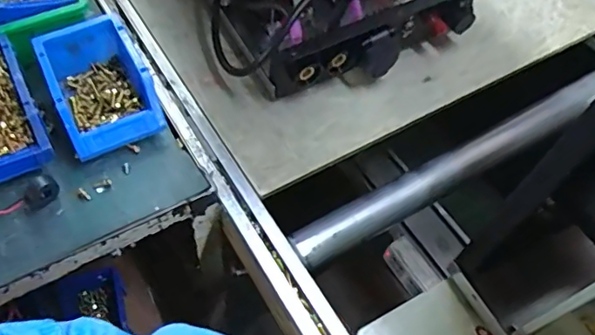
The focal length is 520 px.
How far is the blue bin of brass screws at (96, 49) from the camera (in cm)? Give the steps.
Opposite edges: (77, 23), (124, 146)
Actual size ≈ 15.8 cm
Size in the image = √((124 − 77)² + (146 − 23)²) = 132 px
Distance = focal length × actual size ÷ size in the image = 520 × 15.8 ÷ 132 = 62.2 cm
